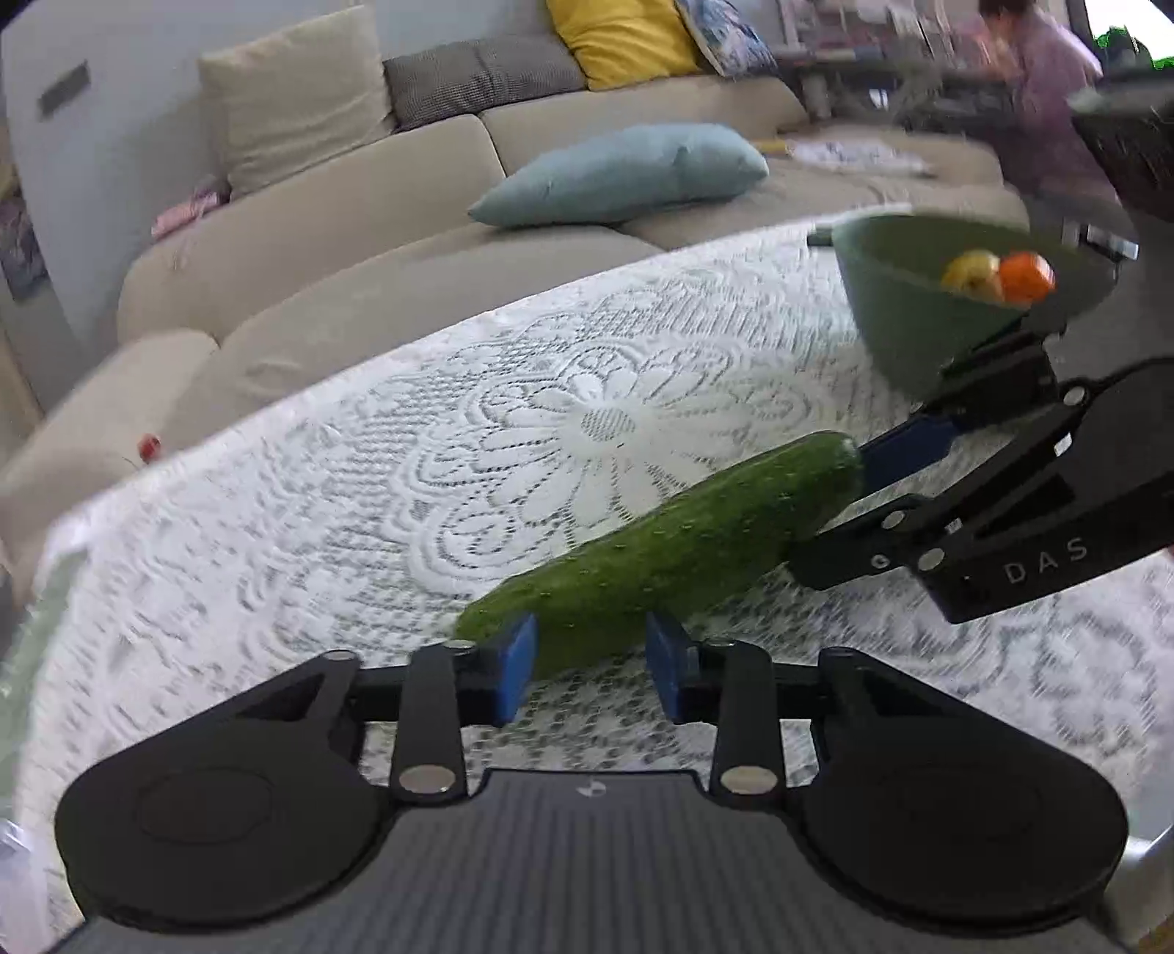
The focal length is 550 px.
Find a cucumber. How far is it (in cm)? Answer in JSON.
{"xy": [695, 551], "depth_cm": 16.1}
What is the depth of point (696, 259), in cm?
53.1
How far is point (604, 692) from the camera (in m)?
0.179
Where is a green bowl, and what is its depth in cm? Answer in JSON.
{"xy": [915, 326], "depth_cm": 21.9}
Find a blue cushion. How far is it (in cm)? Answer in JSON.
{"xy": [617, 177], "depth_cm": 70.4}
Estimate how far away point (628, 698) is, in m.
0.174
